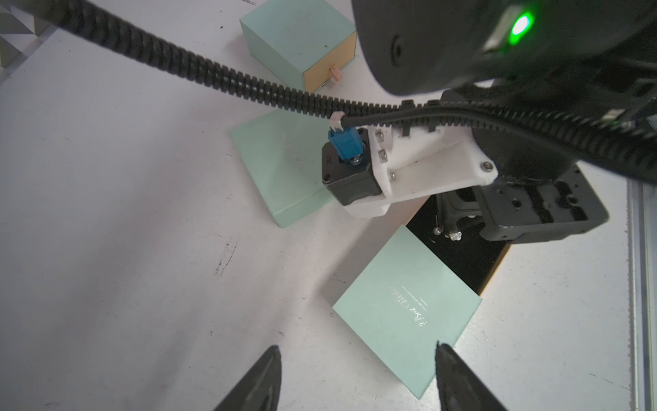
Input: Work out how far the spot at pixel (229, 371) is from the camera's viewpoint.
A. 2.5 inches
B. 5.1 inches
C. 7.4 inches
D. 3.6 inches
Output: C
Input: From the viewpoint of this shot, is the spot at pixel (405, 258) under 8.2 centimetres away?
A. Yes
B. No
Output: B
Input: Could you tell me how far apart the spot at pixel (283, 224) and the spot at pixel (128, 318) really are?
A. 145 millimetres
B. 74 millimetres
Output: A
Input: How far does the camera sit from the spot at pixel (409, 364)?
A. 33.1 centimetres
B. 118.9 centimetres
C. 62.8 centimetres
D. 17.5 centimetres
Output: D
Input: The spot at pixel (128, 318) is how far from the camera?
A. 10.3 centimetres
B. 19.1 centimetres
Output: B
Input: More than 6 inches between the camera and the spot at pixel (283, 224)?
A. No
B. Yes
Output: B
